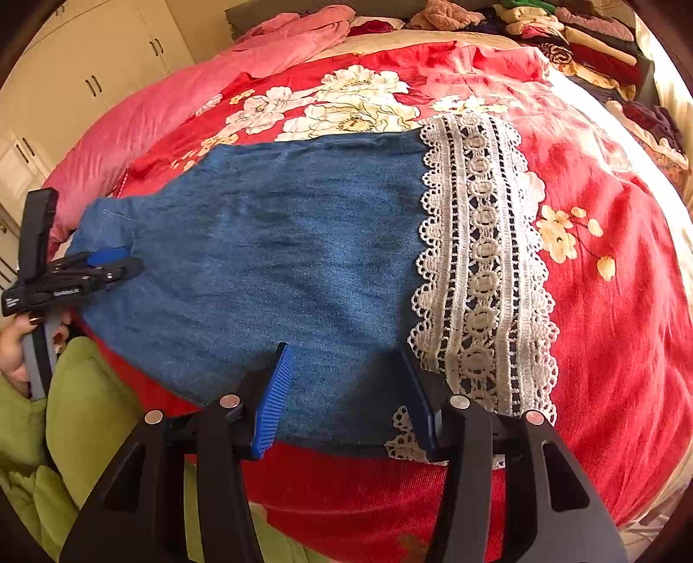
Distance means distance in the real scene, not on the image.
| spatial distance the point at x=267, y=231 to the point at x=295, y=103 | 0.26 meters. |
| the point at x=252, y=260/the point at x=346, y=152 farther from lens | The point at x=346, y=152. |
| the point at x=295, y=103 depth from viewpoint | 0.30 meters. |
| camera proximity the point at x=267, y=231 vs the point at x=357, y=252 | The point at x=357, y=252. |
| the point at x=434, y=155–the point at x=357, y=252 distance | 0.09 meters. |
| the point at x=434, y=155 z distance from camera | 0.16 meters. |
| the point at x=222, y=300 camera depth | 0.15 meters. |
